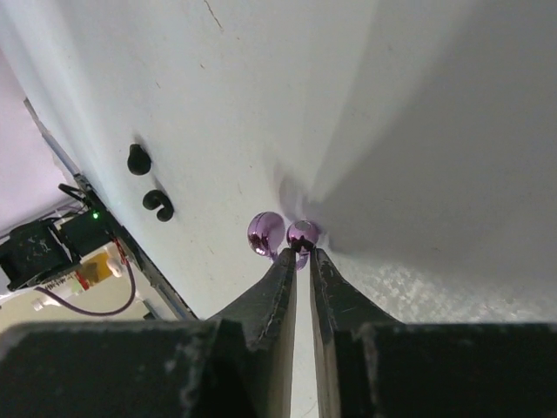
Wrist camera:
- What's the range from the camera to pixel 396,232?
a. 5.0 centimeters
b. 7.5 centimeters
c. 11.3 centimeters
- c
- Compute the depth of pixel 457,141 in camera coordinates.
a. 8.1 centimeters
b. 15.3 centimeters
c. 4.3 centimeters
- a
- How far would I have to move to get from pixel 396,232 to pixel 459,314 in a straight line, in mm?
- 31 millimeters
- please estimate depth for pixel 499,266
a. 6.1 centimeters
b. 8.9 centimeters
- b
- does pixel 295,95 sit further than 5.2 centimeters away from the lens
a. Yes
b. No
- a
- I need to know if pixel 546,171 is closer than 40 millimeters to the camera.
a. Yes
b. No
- b
